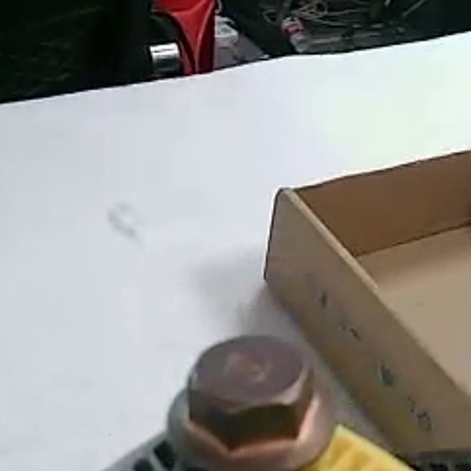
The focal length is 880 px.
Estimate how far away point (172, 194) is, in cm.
55.2
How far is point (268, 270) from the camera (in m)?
0.501
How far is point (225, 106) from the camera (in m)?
0.648
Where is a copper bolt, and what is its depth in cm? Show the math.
Position in the image: (253, 419)
Edges: (172, 407), (329, 407)
Size in the image = 329 − 172 = 157 px
Actual size ≈ 2.1 cm
Depth = focal length × actual size ÷ size in the image = 880 × 2.1 ÷ 157 = 11.8 cm
